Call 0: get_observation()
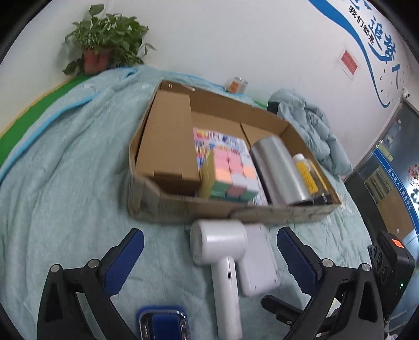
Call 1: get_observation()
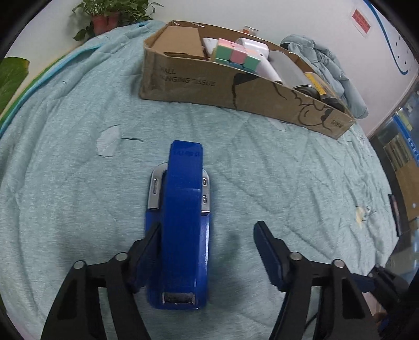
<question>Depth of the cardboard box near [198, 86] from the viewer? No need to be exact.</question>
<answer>181 mm.</answer>
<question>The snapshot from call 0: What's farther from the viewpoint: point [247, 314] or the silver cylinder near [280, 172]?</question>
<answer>The silver cylinder near [280, 172].</answer>
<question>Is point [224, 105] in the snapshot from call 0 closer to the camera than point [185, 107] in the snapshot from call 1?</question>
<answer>No.</answer>
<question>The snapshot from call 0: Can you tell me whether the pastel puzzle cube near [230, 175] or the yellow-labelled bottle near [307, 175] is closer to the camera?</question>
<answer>The pastel puzzle cube.</answer>
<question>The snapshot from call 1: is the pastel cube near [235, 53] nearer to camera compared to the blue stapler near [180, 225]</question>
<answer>No.</answer>
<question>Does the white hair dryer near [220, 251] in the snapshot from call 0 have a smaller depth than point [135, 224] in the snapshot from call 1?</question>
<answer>No.</answer>
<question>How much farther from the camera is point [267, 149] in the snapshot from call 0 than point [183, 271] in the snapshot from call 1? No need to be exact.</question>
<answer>192 mm.</answer>
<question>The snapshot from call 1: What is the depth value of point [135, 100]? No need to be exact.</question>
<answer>180 mm.</answer>
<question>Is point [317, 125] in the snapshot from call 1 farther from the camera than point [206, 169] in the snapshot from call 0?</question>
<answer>Yes.</answer>
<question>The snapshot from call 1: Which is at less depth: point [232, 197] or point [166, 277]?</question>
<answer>Point [166, 277].</answer>
